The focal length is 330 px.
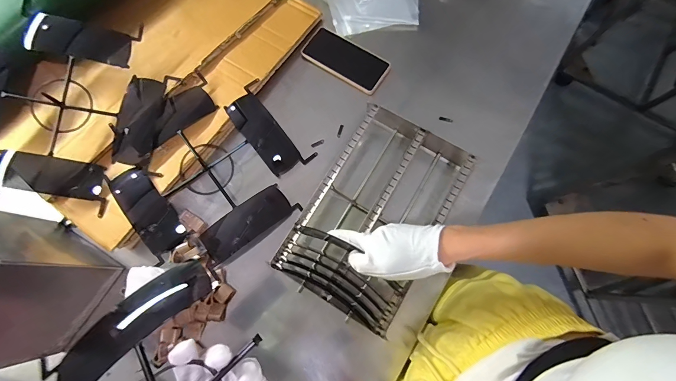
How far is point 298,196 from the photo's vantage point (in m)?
0.568

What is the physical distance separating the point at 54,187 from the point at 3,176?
0.211 ft

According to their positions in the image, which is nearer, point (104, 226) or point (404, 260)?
point (404, 260)

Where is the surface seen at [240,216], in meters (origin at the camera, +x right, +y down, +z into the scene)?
(-0.185, 0.050, 0.630)

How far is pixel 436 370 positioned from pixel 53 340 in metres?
0.552

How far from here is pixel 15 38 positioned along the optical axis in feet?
1.784

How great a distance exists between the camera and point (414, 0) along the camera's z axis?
0.668m

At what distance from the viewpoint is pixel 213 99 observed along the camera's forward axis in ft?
1.934

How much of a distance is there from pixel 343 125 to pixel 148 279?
0.394 meters

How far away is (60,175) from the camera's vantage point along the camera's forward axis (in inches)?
22.90

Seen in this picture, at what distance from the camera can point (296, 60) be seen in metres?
0.637

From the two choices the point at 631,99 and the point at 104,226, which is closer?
the point at 104,226

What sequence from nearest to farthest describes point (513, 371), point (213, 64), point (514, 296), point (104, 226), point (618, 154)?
point (513, 371) < point (514, 296) < point (104, 226) < point (213, 64) < point (618, 154)

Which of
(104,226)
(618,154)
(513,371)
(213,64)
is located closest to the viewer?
(513,371)

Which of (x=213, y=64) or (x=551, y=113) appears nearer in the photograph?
(x=213, y=64)

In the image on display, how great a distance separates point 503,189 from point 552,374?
4.073 ft

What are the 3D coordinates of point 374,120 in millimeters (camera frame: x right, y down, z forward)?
(67, -125, 597)

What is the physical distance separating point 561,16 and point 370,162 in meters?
0.508

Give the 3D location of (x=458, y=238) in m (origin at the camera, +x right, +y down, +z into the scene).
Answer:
(0.131, 0.052, 0.358)

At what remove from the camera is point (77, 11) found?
0.589 meters

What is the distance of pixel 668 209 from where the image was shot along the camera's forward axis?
1.260m

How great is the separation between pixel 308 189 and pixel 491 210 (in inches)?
43.16

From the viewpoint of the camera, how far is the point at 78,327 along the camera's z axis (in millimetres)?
514
